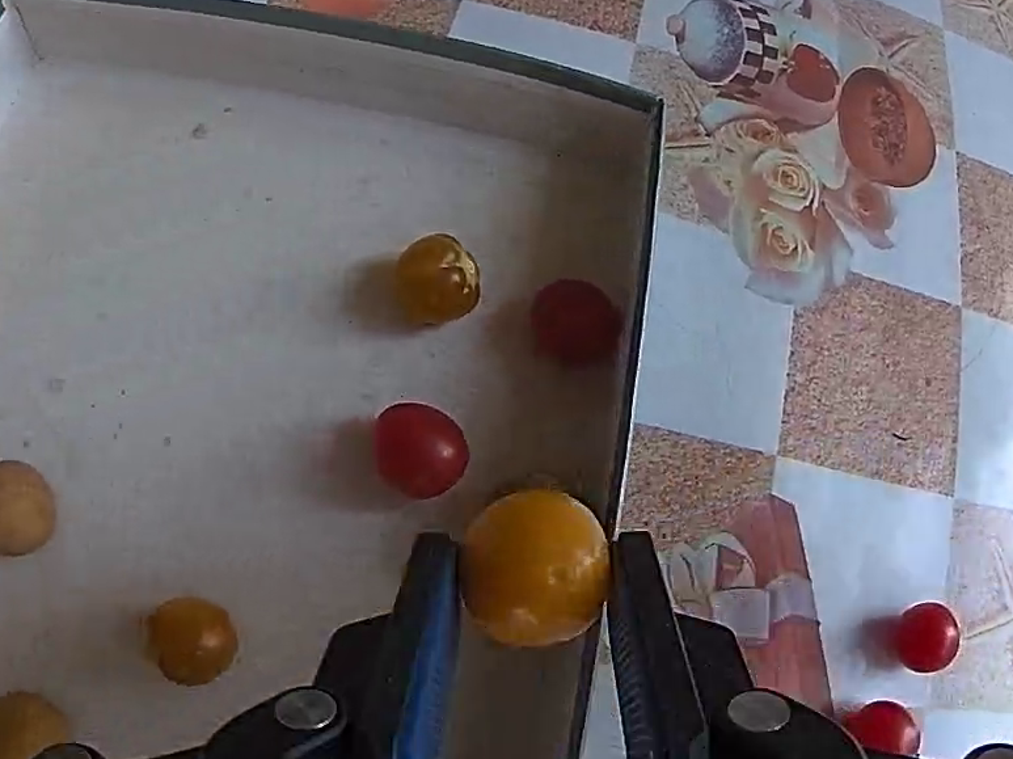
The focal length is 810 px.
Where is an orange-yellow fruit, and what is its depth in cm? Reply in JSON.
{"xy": [537, 574], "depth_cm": 11.0}
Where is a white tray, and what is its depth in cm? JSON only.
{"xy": [151, 207], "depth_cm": 21.6}
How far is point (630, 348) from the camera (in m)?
0.19
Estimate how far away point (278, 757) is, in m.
0.07
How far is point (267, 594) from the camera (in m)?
0.19
